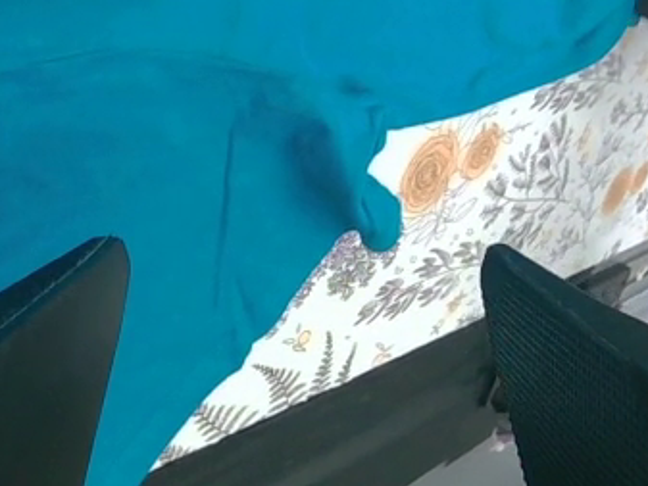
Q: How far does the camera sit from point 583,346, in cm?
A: roughly 9.4 cm
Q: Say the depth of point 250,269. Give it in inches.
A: roughly 10.8 in
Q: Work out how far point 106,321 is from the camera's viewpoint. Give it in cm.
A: roughly 14.0 cm
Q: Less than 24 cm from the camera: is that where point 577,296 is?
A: yes
